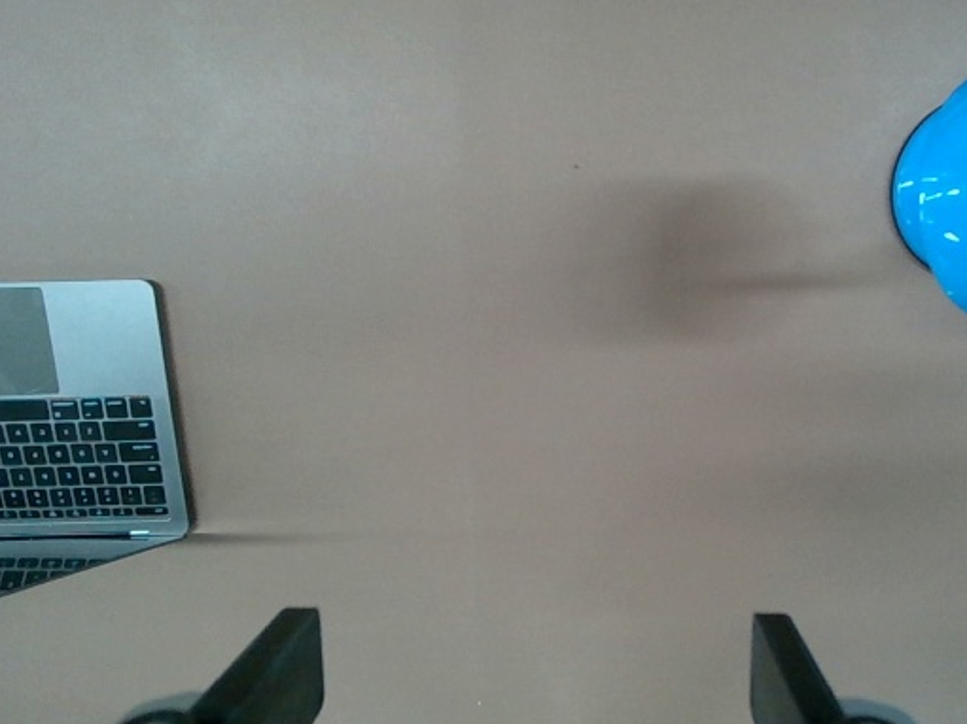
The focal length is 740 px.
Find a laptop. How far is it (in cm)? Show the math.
Position in the image: (84, 473)
Opposite edges: (86, 282), (86, 568)
Apparent size = 568 - 282 = 286 px
True size ~ 23.8 cm
Depth = focal length * true size / apparent size = 740 * 23.8 / 286 = 61.6 cm
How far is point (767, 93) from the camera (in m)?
0.540
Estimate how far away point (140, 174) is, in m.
0.546
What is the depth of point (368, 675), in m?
0.635
